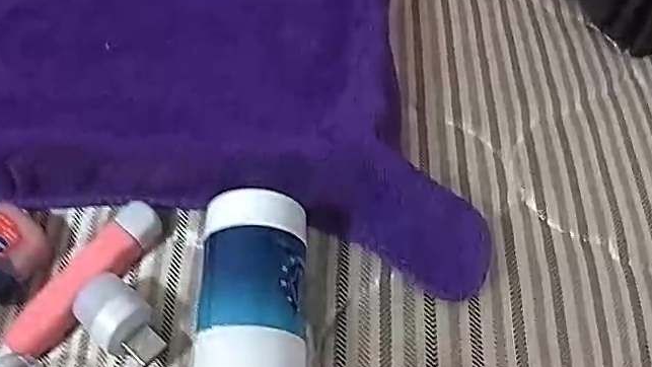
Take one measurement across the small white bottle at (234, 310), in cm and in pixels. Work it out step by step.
Physical size ~ 3.3 cm
Edge pixels: (197, 310), (301, 310)
Size in the image = 301 - 197 = 104 px
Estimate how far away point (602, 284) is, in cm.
22.8
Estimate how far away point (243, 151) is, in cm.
21.1
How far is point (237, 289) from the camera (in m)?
0.188
